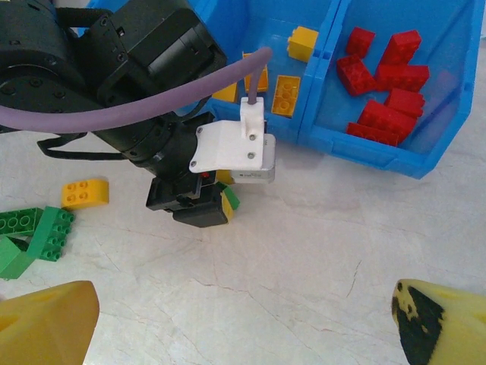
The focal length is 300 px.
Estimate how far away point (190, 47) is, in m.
0.199
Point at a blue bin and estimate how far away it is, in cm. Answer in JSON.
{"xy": [448, 24], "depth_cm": 38.1}
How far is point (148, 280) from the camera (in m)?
0.359
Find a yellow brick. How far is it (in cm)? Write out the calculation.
Pixel: (83, 194)
Edge pixels: (62, 197), (107, 190)
Size in pixels = √((107 - 62)² + (197 - 190)²) = 46 px
Actual size ≈ 5.6 cm
Depth = focal length × actual size / size in pixels = 300 × 5.6 / 46 = 36.5 cm
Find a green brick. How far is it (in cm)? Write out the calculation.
Pixel: (46, 246)
Edge pixels: (41, 259), (60, 208)
Size in pixels = √((60 - 41)² + (259 - 208)²) = 54 px
Actual size ≈ 6.3 cm
Depth = focal length × actual size / size in pixels = 300 × 6.3 / 54 = 35.0 cm
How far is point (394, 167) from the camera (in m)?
0.349
